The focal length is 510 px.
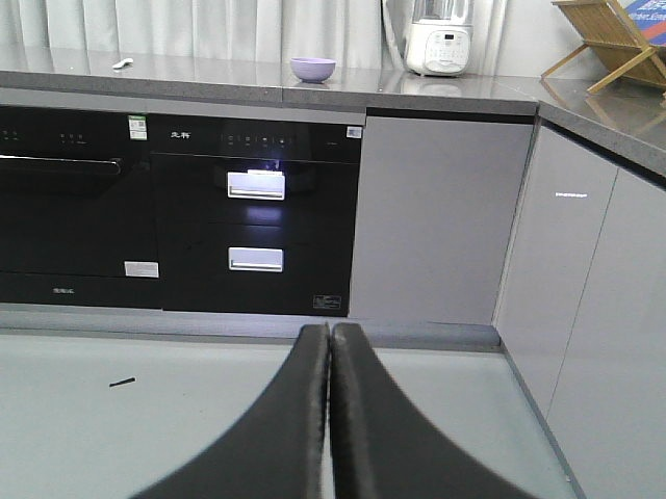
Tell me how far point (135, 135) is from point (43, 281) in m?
0.562

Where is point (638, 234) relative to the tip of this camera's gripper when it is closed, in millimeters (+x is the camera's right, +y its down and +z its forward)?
(542, -29, 802)

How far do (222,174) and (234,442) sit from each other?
1.428m

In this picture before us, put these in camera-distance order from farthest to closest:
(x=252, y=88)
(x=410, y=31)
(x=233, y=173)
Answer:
1. (x=410, y=31)
2. (x=233, y=173)
3. (x=252, y=88)

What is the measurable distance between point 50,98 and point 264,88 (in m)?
0.562

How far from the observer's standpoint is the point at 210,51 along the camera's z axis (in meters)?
1.917

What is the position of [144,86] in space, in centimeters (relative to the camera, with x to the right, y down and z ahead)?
(-48.7, -38.2, 134.9)

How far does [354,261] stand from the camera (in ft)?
5.159

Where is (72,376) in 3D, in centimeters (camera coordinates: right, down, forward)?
(-73.4, 40.7, 147.7)

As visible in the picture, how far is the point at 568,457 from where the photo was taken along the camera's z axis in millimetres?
1137

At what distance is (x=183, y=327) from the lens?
1.669 metres

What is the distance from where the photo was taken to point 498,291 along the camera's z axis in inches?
63.82

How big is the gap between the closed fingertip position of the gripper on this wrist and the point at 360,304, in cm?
153.1

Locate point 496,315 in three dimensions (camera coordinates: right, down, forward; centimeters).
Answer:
(52.5, 26.2, 165.2)

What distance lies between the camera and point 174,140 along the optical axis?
1414 millimetres

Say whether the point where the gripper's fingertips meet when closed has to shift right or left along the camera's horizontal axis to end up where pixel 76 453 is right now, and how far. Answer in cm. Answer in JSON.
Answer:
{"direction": "left", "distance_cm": 60.0}

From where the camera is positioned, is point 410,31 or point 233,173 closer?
point 233,173

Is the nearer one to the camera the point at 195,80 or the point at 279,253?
the point at 195,80

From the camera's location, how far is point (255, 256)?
1.564 metres

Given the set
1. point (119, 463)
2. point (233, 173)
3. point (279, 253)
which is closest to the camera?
point (119, 463)

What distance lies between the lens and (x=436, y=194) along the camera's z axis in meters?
1.483

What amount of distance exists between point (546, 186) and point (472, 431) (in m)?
0.665

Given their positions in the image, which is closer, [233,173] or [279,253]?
[233,173]

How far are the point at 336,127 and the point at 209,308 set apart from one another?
2.301 feet

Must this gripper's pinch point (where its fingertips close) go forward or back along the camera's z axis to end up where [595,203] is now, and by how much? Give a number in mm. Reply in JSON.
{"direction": "forward", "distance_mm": 956}

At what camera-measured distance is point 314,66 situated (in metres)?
1.409

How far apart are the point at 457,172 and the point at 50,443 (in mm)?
1246
